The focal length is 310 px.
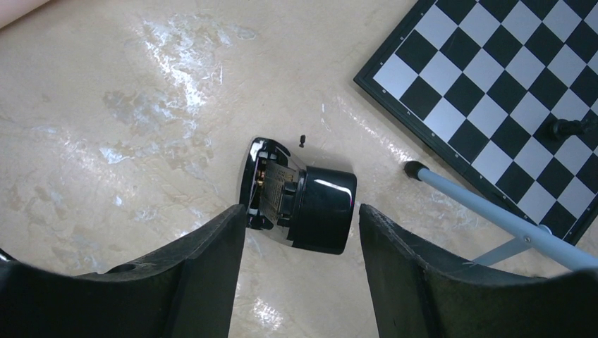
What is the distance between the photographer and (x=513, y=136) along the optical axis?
0.34 m

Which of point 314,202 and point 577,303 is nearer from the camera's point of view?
point 577,303

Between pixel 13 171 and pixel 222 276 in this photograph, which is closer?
pixel 222 276

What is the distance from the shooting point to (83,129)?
31.1 centimetres

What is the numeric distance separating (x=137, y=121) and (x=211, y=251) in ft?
0.91

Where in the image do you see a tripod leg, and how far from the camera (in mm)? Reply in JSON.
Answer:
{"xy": [486, 211], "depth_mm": 234}

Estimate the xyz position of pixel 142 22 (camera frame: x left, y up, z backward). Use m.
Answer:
(0.169, 0.157, -0.315)

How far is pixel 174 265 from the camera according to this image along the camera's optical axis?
0.244ft

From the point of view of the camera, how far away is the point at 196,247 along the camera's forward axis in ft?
0.29

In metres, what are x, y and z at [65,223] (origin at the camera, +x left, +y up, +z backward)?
(0.245, -0.052, -0.310)

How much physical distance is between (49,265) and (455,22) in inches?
19.56

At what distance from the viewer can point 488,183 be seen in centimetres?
33.6

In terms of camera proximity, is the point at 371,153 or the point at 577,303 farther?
the point at 371,153

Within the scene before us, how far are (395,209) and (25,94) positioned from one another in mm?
404

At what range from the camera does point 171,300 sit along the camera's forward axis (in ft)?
0.21

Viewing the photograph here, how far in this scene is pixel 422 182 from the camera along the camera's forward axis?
349mm

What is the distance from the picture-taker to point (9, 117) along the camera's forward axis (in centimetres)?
30.3

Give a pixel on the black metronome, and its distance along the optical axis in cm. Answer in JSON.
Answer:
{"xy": [309, 203], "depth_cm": 14.6}

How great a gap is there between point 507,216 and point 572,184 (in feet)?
0.68
